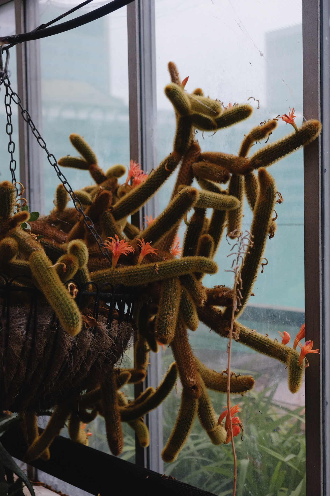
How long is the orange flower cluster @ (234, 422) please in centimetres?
5 centimeters

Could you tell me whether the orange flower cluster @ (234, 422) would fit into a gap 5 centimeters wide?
yes

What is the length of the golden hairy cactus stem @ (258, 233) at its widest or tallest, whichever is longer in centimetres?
23 centimeters

